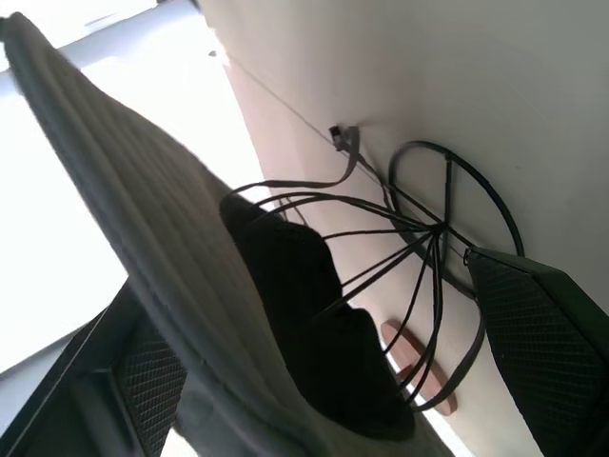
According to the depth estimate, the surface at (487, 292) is 9.3 cm from the camera.
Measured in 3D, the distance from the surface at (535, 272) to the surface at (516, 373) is 2.4 cm.
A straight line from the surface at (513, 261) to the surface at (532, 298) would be 1.3 cm long.
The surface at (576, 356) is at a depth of 6.3 cm.
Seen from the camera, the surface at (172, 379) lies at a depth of 7.4 cm.
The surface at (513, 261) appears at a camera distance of 8.5 cm.
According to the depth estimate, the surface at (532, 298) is 7.4 cm from the camera.
